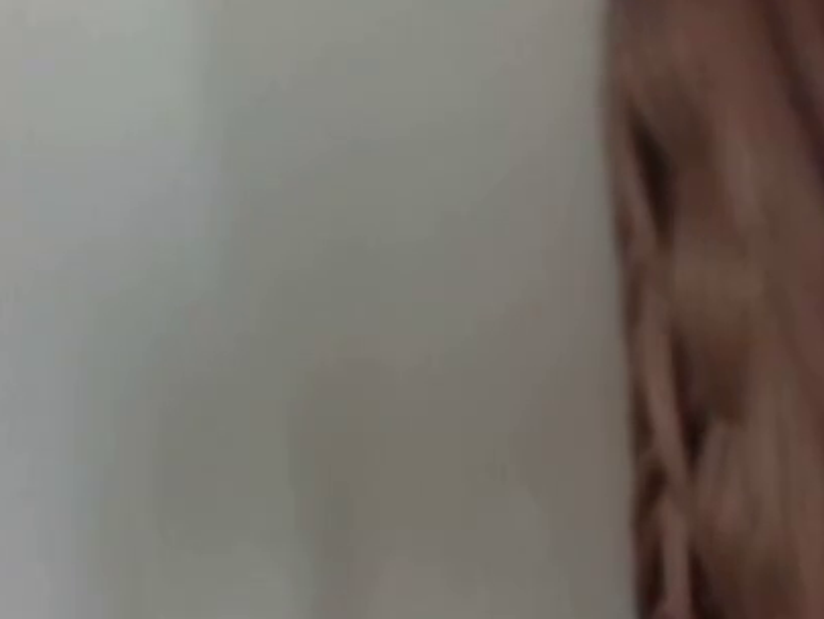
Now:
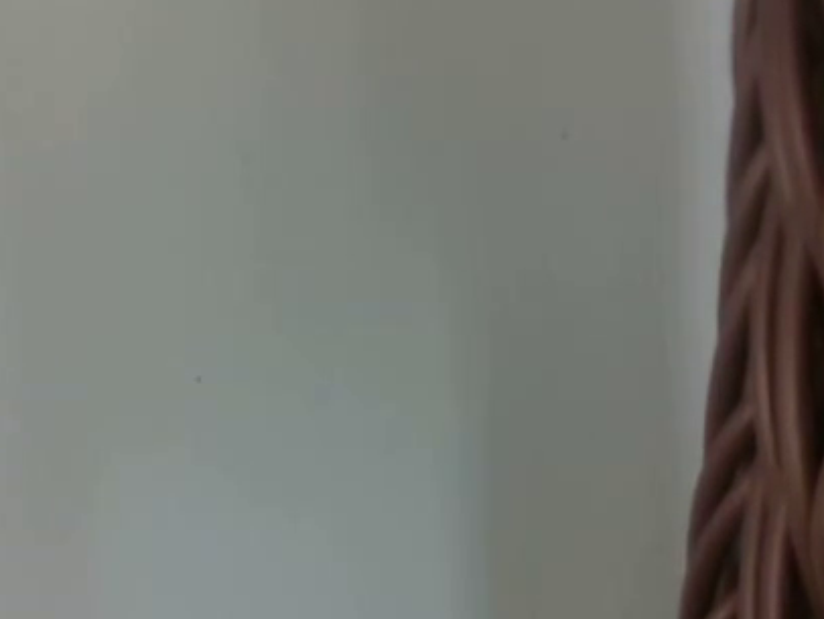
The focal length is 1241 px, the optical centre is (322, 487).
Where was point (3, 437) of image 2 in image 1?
out of view
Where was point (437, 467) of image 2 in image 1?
out of view
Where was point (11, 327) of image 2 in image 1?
out of view
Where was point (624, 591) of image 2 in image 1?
out of view
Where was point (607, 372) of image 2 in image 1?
out of view
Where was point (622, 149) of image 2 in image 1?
out of view
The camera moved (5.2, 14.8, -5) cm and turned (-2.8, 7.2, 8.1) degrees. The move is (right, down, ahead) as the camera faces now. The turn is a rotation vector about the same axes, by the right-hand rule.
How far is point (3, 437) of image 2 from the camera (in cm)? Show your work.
In image 1: out of view, so can't triangulate
Depth by eye ≈ 22.5 cm
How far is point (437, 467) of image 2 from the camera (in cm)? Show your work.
In image 1: out of view, so can't triangulate
Depth by eye ≈ 26.5 cm
